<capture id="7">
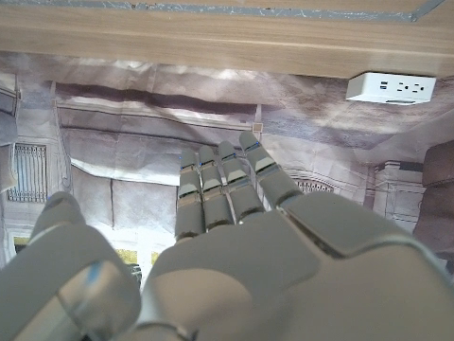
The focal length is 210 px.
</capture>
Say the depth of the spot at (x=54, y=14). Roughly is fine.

Looks like 35 centimetres.

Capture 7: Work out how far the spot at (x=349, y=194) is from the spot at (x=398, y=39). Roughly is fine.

roughly 33 centimetres

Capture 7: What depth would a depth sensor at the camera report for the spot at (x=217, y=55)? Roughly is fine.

48 centimetres, roughly.

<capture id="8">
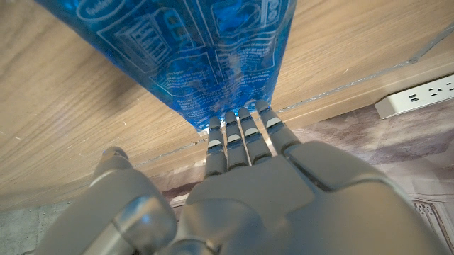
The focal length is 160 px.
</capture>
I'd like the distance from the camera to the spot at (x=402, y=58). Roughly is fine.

Estimated at 21 centimetres.

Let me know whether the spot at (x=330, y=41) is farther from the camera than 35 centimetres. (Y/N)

N

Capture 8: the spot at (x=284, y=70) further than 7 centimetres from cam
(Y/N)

Y

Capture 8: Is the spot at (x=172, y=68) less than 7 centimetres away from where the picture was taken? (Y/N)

N

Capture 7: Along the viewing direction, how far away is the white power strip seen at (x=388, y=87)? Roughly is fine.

Roughly 51 centimetres.

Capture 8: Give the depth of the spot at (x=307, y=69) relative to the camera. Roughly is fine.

Close to 18 centimetres.

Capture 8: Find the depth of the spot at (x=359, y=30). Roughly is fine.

Its depth is about 14 centimetres.

